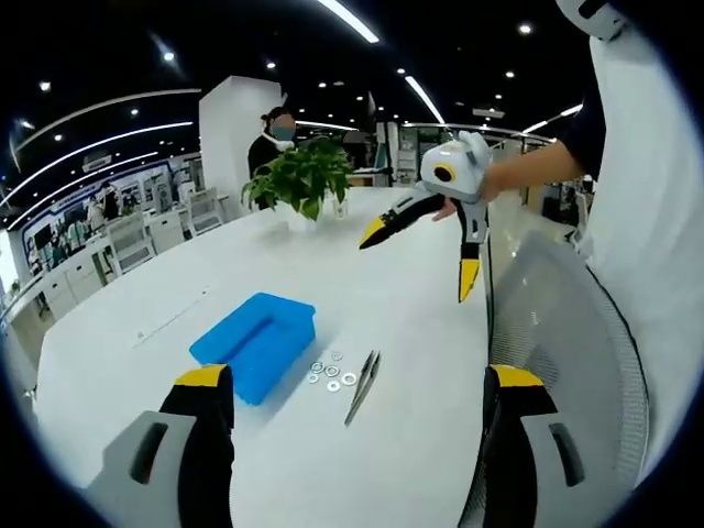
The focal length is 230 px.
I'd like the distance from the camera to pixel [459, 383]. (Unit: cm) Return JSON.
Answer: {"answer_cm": 24.6}
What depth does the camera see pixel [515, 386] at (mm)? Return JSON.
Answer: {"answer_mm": 70}
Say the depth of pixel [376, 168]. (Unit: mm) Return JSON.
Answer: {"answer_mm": 1993}
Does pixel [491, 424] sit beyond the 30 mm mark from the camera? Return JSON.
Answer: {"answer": true}
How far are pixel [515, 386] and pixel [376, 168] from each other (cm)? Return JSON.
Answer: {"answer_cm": 214.1}
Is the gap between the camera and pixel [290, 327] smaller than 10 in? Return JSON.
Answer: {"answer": false}
